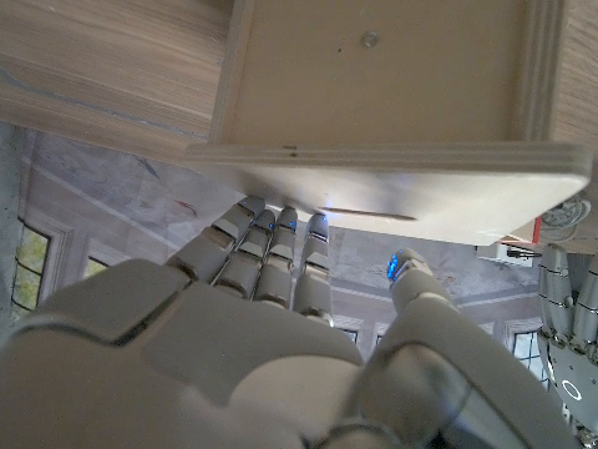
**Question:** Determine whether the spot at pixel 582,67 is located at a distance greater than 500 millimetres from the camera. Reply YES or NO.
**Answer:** NO

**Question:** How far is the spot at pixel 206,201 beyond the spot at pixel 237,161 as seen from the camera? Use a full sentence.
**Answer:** Seen from the camera, the spot at pixel 206,201 lies further off than the spot at pixel 237,161 by about 634 millimetres.

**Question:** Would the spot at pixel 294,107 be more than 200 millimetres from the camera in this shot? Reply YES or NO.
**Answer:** NO

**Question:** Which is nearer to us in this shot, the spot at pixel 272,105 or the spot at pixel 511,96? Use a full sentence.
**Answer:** In this photo, of the spot at pixel 272,105 and the spot at pixel 511,96, the one closer to the camera is the spot at pixel 511,96.

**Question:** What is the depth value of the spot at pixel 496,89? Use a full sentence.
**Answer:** The spot at pixel 496,89 lies at roughly 82 millimetres from the camera.

